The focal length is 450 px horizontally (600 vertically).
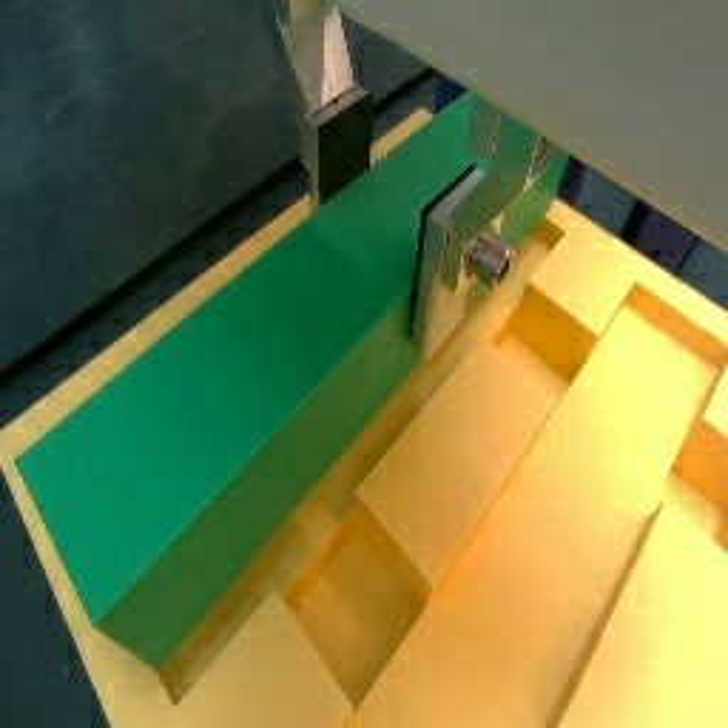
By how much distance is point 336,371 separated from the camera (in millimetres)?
110

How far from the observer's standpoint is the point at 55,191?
0.23m

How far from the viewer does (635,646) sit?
0.12 m

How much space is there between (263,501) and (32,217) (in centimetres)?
20.4

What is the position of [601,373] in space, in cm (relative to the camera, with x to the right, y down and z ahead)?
(9.8, 0.2, 17.6)

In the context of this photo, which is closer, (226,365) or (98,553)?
(98,553)

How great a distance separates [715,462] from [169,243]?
0.906ft

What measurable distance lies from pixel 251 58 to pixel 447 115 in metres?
0.18

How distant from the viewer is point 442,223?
10.3 cm

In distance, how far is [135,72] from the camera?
251 millimetres

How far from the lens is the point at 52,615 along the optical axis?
0.579 feet

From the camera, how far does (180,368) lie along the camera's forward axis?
0.347 feet

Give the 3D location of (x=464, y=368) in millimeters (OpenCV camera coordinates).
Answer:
(41, 0, 165)

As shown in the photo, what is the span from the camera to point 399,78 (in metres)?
0.35

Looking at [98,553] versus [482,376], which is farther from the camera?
[482,376]

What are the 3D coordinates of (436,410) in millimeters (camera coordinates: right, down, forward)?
(29, 12, 157)

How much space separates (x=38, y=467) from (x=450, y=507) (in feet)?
0.36

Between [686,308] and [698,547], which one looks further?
[686,308]

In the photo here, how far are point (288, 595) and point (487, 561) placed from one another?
6.4cm

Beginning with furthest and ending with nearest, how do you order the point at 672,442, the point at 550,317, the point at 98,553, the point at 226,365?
the point at 550,317
the point at 672,442
the point at 226,365
the point at 98,553

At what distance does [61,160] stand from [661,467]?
11.72 inches

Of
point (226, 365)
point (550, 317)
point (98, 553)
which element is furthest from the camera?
point (550, 317)

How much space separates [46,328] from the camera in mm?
234
